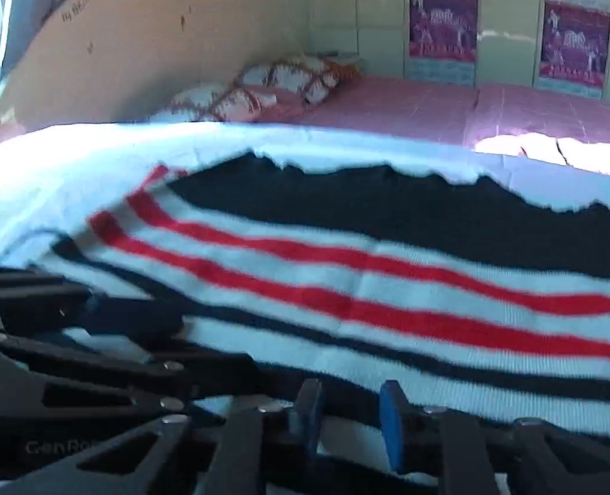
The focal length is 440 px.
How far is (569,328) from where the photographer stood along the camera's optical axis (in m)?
0.193

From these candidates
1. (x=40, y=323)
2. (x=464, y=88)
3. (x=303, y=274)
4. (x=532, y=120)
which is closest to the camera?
(x=40, y=323)

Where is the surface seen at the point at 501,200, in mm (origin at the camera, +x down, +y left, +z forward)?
(-40, -157, 326)

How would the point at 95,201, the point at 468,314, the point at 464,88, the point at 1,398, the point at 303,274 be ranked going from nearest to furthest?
1. the point at 1,398
2. the point at 468,314
3. the point at 303,274
4. the point at 95,201
5. the point at 464,88

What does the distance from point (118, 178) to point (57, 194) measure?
3.20 inches

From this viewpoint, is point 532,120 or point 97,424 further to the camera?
point 532,120

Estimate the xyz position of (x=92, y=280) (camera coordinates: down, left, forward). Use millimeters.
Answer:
(19, 142, 267)

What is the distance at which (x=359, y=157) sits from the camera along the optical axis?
42.6cm

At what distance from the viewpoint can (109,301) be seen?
0.189 m

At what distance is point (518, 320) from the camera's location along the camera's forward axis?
0.203 meters

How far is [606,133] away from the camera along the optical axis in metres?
1.224

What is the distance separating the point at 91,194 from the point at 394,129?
1.136m

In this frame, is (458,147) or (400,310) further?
(458,147)

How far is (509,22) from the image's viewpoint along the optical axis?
6.680 feet

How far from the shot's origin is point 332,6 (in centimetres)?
238.0

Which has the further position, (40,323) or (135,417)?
(40,323)

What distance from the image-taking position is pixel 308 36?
2.495 meters

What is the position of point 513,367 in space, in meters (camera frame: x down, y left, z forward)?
(0.054, -0.095, 0.179)

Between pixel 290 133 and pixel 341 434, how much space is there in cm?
41.8

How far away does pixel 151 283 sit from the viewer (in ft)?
0.844

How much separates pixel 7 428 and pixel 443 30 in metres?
2.648

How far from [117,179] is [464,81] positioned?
2.371m

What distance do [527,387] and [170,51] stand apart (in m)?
1.637
